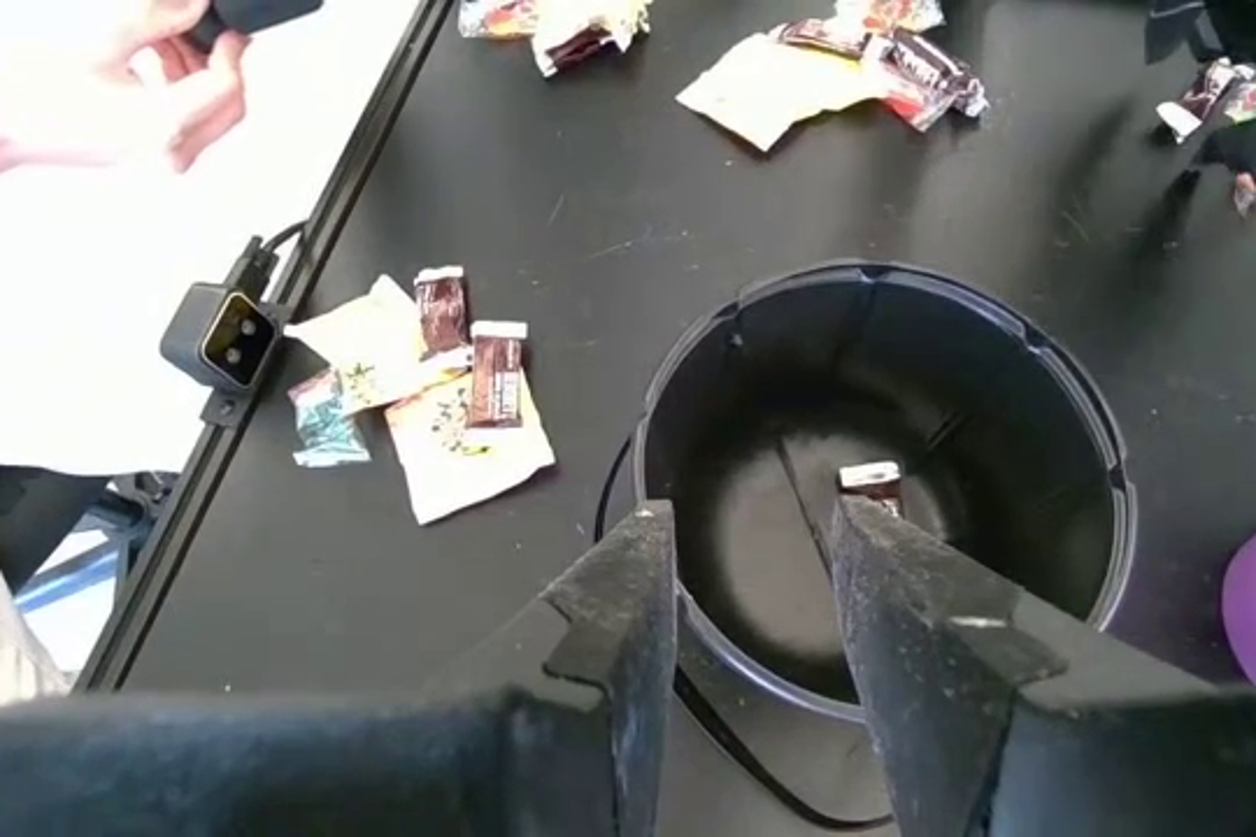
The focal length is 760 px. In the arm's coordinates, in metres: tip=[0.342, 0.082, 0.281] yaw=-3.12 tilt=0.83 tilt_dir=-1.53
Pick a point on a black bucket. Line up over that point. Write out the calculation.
Black bucket: at (861, 363)
Spot straight below the gripper: (716, 717)
Gap right in the picture ≈ 0.073 m
Gap up in the picture ≈ 0.155 m
Picture right, in the arm's axes = (cos(yaw), sin(yaw)) = (cos(-3.12), sin(-3.12)) = (-1.000, -0.022)
Picture up, in the arm's axes = (-sin(yaw), cos(yaw)) = (0.022, -1.000)
Move = gap right * picture right + gap up * picture up = 0.073 * (-1.000, -0.022) + 0.155 * (0.022, -1.000) = (-0.070, -0.157) m
New position = tip + move = (0.342, 0.082) + (-0.070, -0.157) = (0.272, -0.075) m
Distance to move = sqrt((-0.070)^2 + (-0.157)^2) = 0.172 m
Lined up before the move (within 0.02 m)? 0.172 >= 0.02, so no
